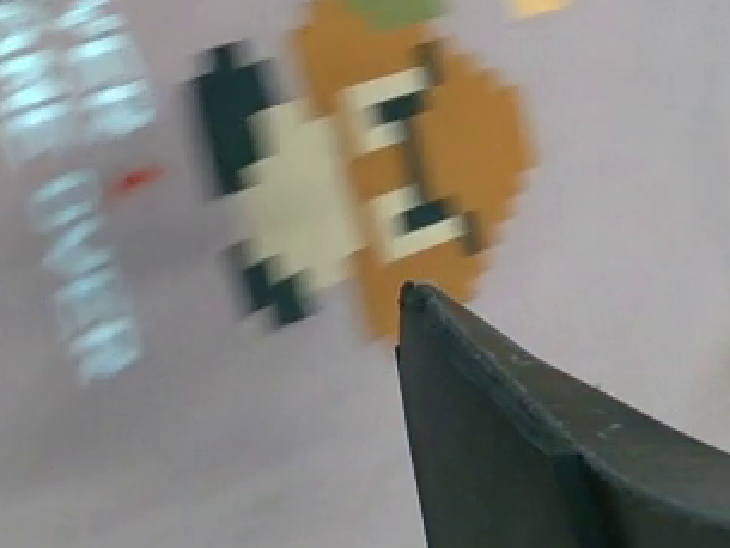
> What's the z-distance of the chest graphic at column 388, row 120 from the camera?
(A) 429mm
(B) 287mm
B
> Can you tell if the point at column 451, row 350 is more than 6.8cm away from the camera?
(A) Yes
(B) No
A
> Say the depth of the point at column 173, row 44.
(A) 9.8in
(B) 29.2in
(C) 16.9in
A
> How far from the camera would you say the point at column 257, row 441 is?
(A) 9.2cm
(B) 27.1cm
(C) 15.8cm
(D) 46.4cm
B
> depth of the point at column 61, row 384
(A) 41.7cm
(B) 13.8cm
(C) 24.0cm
C
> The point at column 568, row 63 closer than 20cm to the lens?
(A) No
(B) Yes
A
